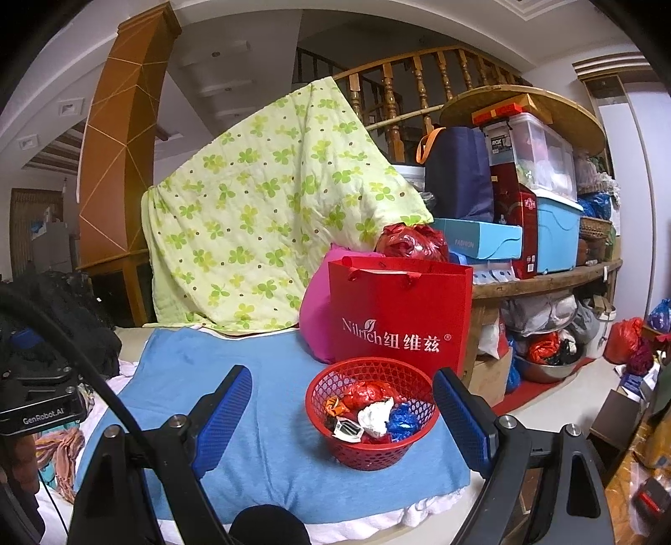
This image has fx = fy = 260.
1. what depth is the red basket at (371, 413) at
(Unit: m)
0.390m
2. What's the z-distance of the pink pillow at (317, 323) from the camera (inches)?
31.7in
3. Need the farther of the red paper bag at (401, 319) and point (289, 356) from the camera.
Point (289, 356)
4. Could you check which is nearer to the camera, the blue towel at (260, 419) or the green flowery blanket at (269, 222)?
The blue towel
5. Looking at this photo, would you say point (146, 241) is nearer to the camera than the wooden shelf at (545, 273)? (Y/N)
N
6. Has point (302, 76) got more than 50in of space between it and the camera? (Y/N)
Y
